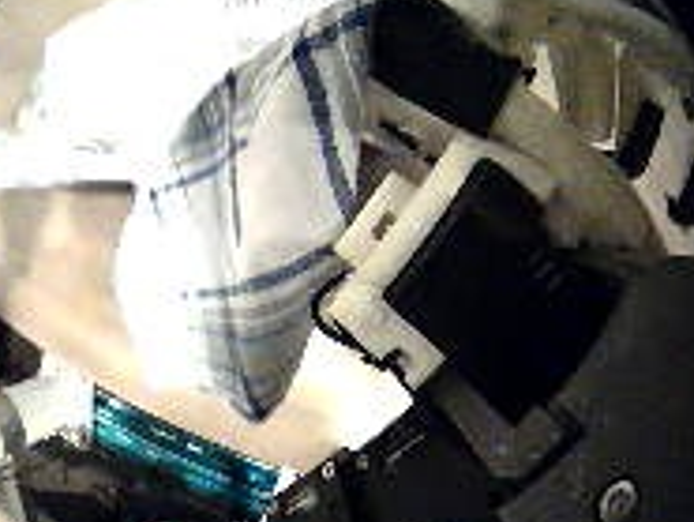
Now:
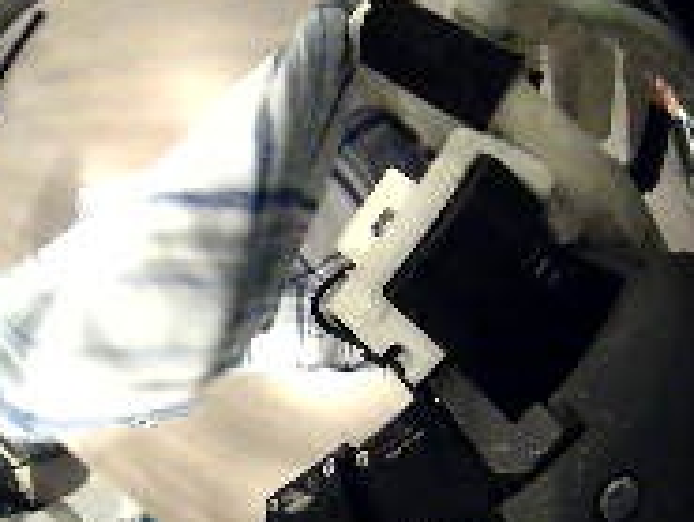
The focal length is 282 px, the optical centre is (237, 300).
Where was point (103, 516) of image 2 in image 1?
[46, 406]
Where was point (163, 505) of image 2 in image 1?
[101, 353]
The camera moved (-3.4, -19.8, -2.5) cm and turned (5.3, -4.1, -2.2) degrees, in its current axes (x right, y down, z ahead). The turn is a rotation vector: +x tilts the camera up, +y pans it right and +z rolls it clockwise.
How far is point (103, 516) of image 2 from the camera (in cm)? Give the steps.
Match in image 1: (46, 406)
Lens distortion: too large to triangulate
Depth ≈ 39.4 cm
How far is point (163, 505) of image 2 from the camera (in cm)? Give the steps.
Match in image 1: (101, 353)
Lens distortion: too large to triangulate
Depth ≈ 32.9 cm
